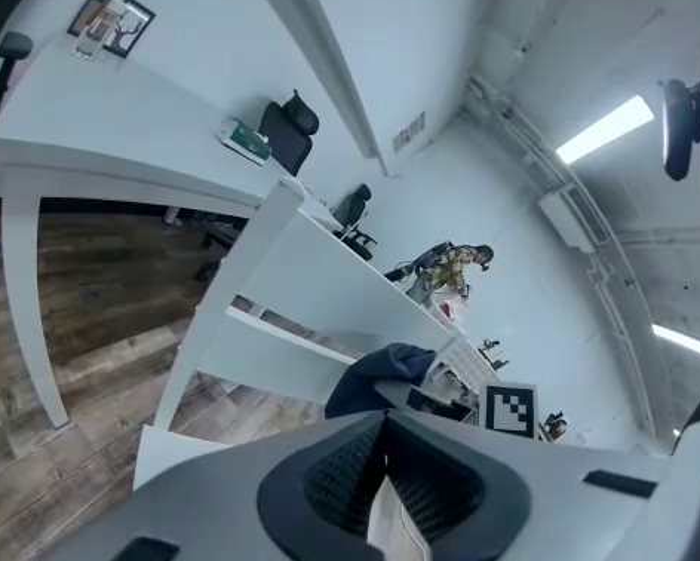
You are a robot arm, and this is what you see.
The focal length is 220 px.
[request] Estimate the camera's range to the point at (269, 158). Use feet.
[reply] ~3.0 feet
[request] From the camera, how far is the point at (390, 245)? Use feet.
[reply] ~10.6 feet
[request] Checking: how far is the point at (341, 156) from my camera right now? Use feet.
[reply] ~7.2 feet
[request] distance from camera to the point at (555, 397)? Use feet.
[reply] ~8.3 feet
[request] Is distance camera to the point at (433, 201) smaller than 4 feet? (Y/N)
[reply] N
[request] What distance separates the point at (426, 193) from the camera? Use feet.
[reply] ~9.9 feet
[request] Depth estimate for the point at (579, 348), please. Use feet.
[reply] ~7.9 feet
